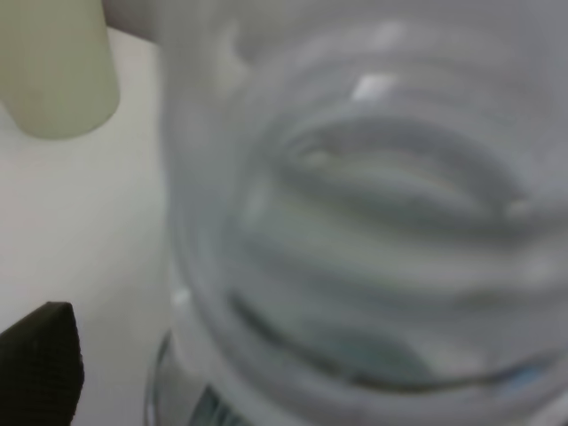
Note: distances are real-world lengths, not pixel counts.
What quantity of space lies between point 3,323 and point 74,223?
0.058 meters

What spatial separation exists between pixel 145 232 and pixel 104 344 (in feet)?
0.197

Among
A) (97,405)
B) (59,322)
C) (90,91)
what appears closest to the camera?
(59,322)

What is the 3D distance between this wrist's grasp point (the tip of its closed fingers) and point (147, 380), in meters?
0.116

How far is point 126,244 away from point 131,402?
7.8 centimetres

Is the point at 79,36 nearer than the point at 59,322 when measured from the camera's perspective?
No

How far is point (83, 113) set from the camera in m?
0.302

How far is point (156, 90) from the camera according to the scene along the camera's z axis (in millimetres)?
337

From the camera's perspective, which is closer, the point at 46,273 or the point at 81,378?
the point at 81,378

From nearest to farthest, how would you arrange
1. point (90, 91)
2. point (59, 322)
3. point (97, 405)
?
point (59, 322), point (97, 405), point (90, 91)

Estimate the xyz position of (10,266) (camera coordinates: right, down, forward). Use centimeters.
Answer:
(-12.7, 2.5, 25.3)

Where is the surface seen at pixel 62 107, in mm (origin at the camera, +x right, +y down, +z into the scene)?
(-119, -57, 292)

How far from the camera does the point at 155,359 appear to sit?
8.68 inches

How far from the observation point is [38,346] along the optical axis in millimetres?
100

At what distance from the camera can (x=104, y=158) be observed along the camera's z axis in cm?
29.9

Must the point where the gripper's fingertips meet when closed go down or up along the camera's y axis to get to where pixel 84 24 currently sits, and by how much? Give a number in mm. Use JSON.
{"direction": "up", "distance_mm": 124}

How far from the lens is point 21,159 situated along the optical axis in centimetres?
29.9

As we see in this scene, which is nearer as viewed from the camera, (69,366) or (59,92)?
(69,366)

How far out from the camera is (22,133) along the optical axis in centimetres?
31.3

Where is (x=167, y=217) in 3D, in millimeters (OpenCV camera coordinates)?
(-59, 2, 269)

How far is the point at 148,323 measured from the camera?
23.2cm

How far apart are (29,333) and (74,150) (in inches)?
8.77

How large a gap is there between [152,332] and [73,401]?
0.374ft

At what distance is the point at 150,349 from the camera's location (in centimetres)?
22.4

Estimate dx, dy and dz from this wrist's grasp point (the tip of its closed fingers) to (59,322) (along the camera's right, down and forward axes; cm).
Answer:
(-4.7, -0.8, -1.2)

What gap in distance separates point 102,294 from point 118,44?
200 millimetres

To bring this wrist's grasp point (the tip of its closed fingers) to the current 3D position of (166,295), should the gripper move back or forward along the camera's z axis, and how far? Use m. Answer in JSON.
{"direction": "forward", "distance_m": 0.120}
